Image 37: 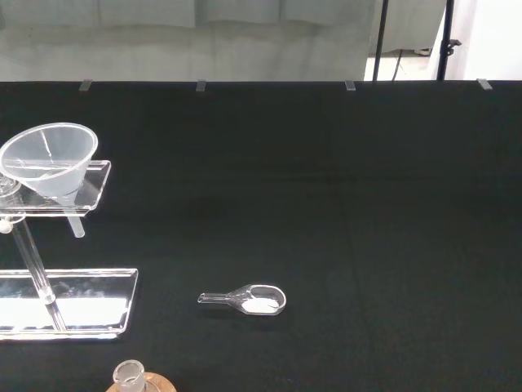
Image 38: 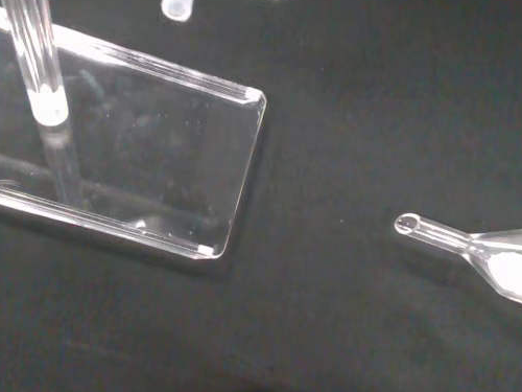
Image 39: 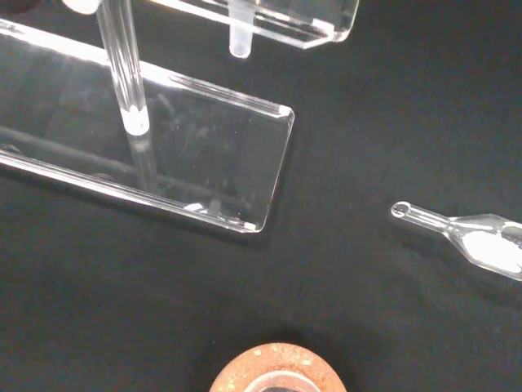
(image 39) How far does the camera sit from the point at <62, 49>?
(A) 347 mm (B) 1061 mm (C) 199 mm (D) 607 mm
(A)
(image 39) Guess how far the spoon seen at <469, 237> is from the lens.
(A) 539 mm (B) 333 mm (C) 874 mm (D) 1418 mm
(B)
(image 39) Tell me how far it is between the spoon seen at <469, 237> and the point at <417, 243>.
34 mm
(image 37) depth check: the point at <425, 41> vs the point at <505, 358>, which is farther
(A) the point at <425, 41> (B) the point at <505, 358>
(A)
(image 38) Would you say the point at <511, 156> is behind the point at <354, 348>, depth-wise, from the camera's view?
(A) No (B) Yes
(B)
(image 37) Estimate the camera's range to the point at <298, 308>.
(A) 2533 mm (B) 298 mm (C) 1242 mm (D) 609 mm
(D)
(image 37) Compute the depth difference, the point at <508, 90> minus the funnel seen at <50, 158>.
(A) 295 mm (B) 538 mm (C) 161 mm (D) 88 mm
(B)
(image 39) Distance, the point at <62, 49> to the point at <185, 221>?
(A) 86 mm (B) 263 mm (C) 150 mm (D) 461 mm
(C)
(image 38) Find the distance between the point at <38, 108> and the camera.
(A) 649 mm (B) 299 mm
(B)
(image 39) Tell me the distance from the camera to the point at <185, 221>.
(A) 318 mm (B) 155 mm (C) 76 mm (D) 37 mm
(A)
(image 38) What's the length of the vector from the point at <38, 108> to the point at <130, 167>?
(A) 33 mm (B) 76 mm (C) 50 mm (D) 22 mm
(C)
